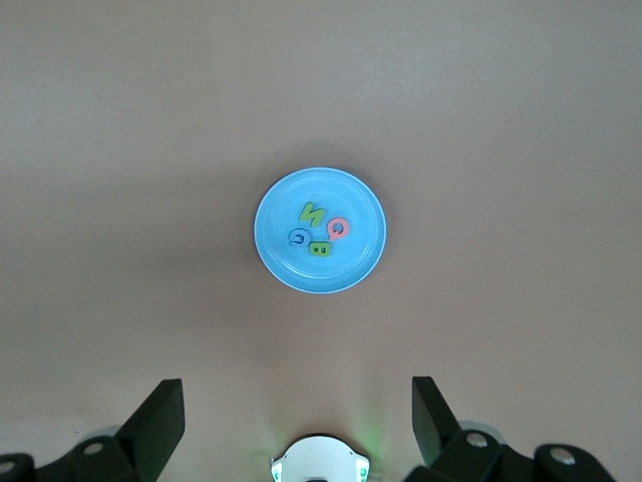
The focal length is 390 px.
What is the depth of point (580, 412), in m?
0.712
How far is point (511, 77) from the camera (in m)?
0.537
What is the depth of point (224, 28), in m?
0.521
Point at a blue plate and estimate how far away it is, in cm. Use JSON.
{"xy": [319, 223], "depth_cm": 60.0}
